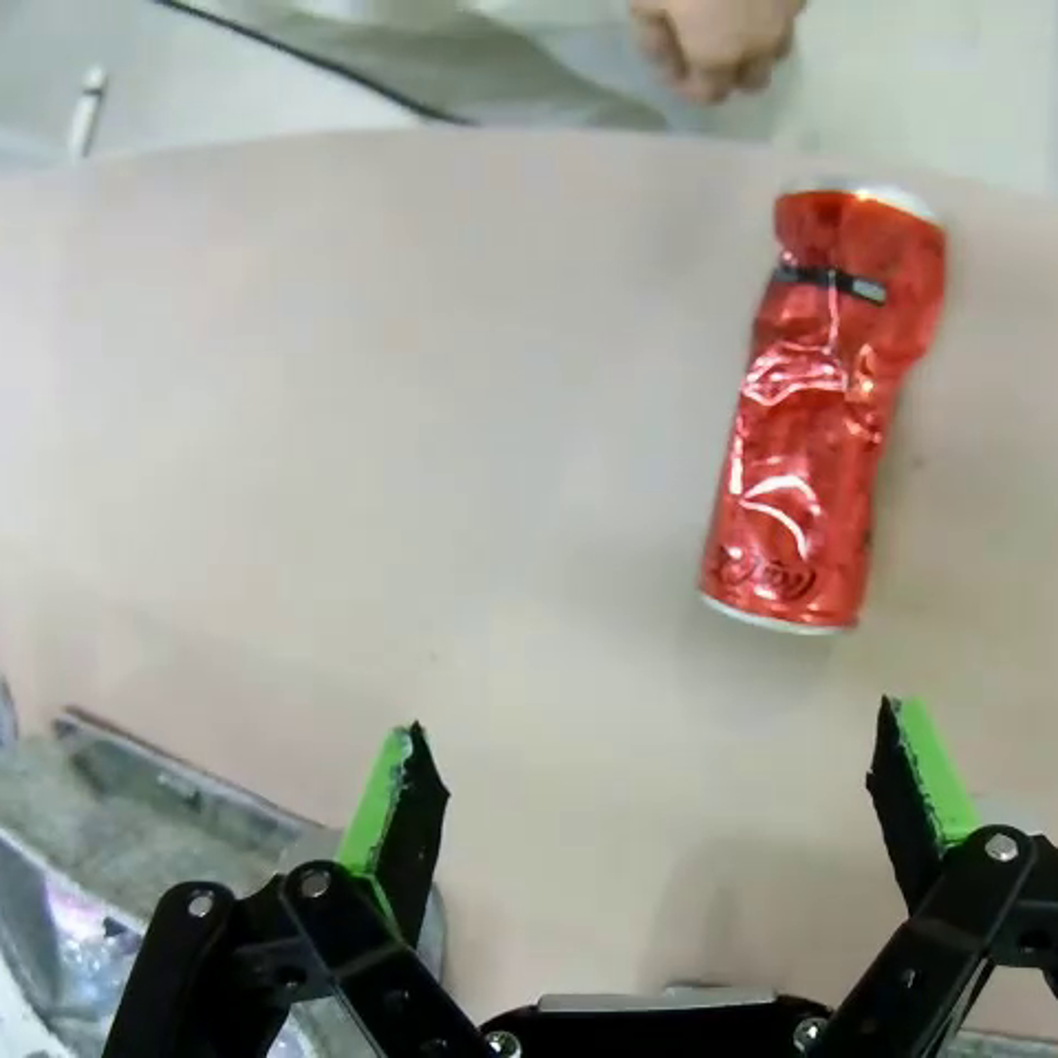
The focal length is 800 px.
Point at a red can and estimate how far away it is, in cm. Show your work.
Position in the image: (823, 441)
Endpoints: (739, 391), (892, 422)
Apparent span = sqrt((892 - 739)^2 + (422 - 391)^2) = 156 px
True span ≈ 4.4 cm
Distance from the camera = focal length * true span / apparent span = 800 * 4.4 / 156 = 22.6 cm
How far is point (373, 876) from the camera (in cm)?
10.3
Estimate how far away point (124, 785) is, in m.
0.347
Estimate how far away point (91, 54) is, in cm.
137.4
